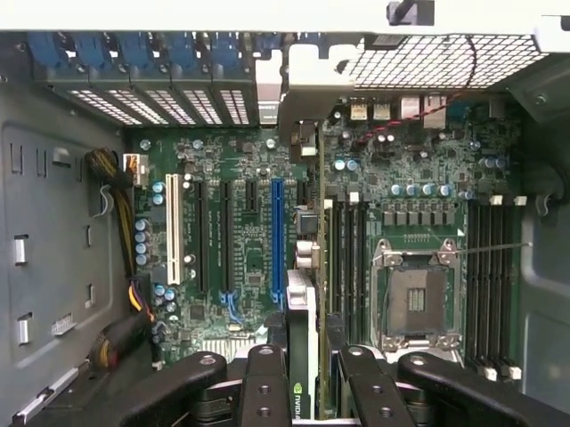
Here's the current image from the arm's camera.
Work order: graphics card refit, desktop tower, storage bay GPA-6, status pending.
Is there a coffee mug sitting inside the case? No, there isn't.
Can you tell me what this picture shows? A black robotic gripper is holding a graphics card over the green motherboard inside an open computer case.
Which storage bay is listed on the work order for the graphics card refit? The work order lists storage bay GPA-6.
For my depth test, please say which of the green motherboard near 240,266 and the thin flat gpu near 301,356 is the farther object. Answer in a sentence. Depth comparison of the green motherboard near 240,266 and the thin flat gpu near 301,356: the farther is the green motherboard.
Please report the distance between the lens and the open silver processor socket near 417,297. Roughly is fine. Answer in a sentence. Seen from the camera, the open silver processor socket near 417,297 lies at a depth of 0.29m.
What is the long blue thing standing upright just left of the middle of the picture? It is a blue expansion slot on the circuit board.
